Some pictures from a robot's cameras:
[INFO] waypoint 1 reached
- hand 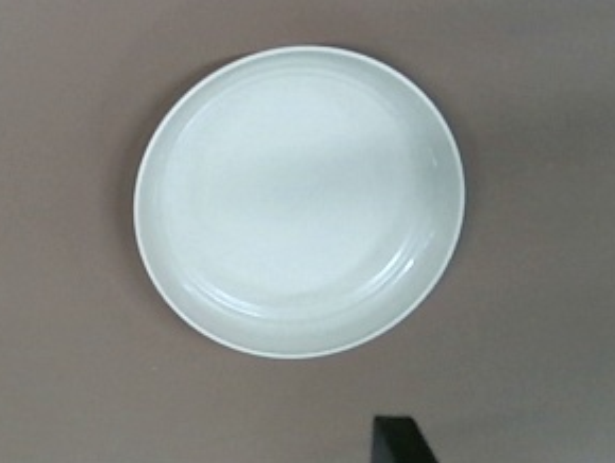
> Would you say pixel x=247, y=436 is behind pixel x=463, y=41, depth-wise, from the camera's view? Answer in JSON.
{"estimate": true}
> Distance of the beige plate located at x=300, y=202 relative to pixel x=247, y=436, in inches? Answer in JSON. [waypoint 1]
{"estimate_in": 7}
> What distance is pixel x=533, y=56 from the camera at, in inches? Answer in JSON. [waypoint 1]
{"estimate_in": 20}
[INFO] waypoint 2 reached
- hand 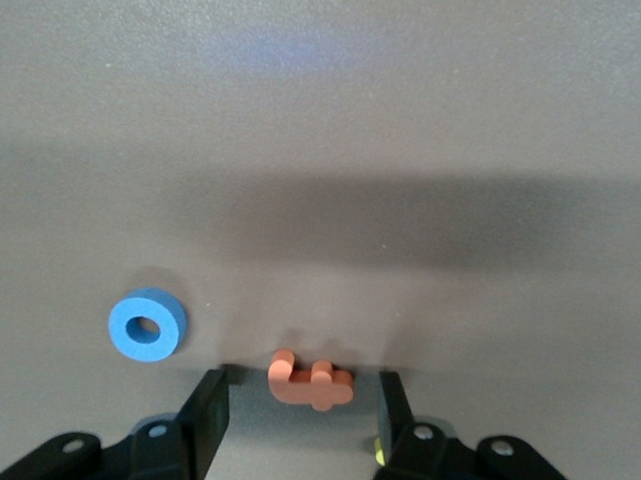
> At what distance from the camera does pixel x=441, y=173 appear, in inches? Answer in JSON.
{"estimate_in": 5}
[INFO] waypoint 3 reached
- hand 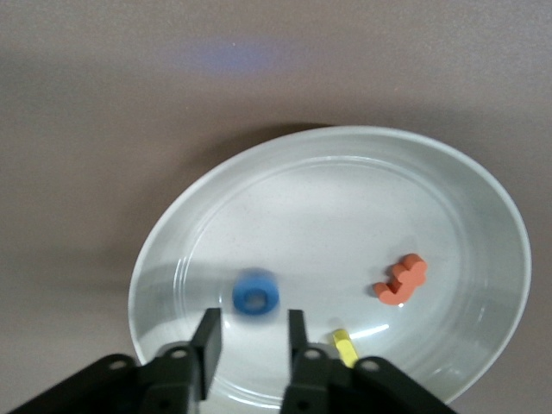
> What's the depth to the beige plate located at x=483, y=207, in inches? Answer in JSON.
{"estimate_in": 6}
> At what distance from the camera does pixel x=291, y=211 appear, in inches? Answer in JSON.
{"estimate_in": 6}
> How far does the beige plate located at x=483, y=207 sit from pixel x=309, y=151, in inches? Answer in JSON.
{"estimate_in": 3}
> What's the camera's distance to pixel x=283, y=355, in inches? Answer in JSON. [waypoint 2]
{"estimate_in": 6}
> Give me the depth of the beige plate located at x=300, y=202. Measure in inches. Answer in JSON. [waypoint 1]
{"estimate_in": 20}
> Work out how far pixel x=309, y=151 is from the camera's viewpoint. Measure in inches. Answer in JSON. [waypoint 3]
{"estimate_in": 6}
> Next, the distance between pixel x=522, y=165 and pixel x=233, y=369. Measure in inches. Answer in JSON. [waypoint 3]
{"estimate_in": 8}
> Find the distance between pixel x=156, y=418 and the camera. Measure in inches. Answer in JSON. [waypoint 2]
{"estimate_in": 7}
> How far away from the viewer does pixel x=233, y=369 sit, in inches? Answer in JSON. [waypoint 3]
{"estimate_in": 8}
